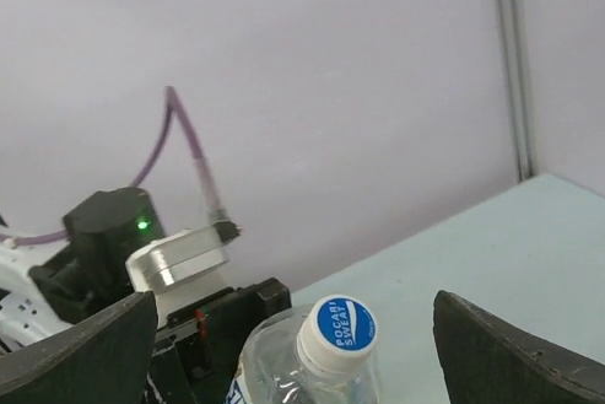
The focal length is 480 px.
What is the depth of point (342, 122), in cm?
85.1
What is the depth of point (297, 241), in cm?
93.0
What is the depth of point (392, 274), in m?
0.85
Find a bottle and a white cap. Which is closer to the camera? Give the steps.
Bottle: at (301, 403), depth ≈ 21.9 cm
White cap: at (336, 337), depth ≈ 19.7 cm
Depths: 19.7 < 21.9
Closer: white cap
